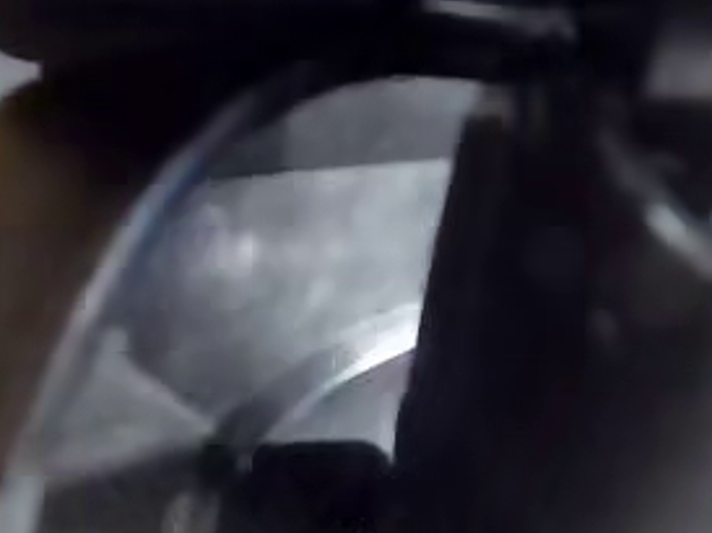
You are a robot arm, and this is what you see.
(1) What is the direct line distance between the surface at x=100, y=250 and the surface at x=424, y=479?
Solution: about 3.8cm
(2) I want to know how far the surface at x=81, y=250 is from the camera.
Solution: about 6.0cm
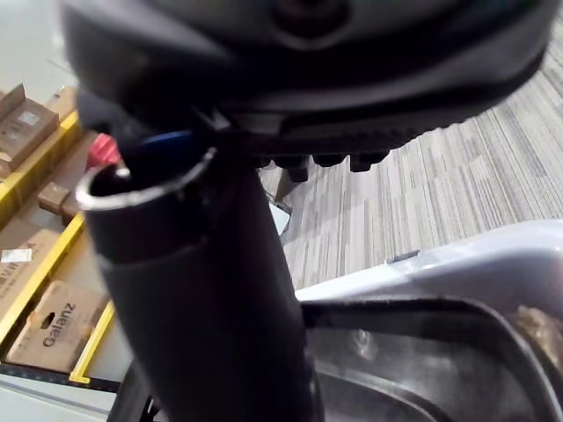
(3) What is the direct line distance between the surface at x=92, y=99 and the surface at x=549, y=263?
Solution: about 20.2cm
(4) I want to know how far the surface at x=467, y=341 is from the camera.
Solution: about 11.2cm
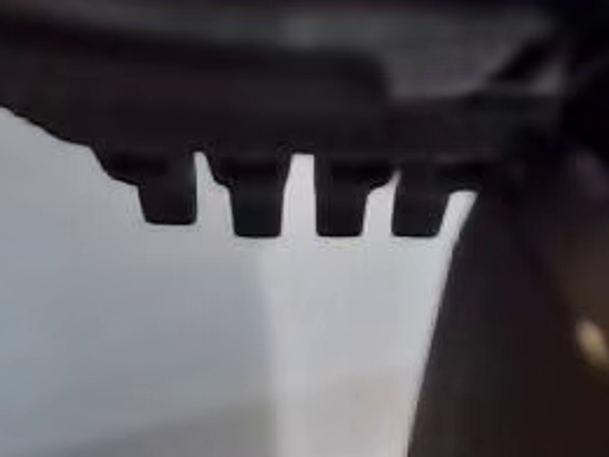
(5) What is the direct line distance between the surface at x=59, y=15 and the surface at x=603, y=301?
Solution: about 4.1cm
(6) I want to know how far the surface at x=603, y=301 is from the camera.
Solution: about 4.9cm
